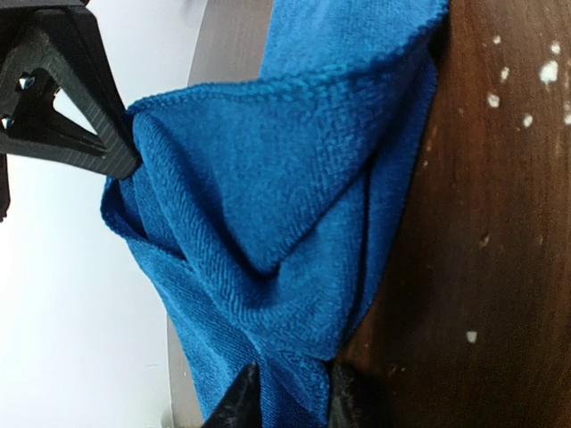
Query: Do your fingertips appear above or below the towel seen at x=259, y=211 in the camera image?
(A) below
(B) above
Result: A
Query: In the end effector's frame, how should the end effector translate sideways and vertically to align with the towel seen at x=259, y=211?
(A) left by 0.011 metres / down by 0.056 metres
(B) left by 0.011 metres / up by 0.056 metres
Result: B
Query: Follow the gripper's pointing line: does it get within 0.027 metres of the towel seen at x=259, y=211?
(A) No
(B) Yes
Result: A
